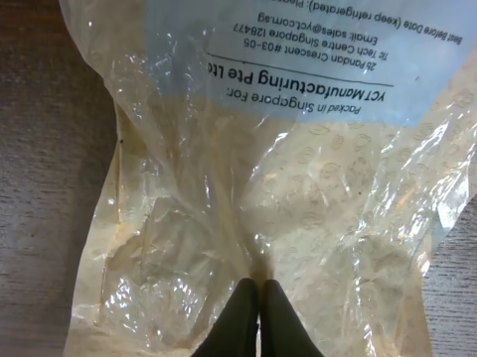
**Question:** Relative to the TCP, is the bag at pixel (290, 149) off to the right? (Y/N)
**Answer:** Y

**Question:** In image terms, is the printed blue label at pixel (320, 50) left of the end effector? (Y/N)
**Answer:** N

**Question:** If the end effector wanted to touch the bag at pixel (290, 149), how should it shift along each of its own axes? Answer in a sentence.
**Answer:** Measured from the fingertips in the end effector's frame, the bag at pixel (290, 149) lies 1.1 cm right, 3.6 cm up and 2.8 cm forward.

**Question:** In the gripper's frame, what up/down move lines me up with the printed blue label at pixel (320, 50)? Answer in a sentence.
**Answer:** The gripper's vertical error to the printed blue label at pixel (320, 50), expressed in its own frame, is 6.6 cm up.

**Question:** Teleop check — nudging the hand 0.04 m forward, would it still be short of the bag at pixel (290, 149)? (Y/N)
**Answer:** N

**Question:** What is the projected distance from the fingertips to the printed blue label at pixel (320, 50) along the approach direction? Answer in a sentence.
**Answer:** The fingertips would come level with the printed blue label at pixel (320, 50) after a forward move of 2.8 cm.

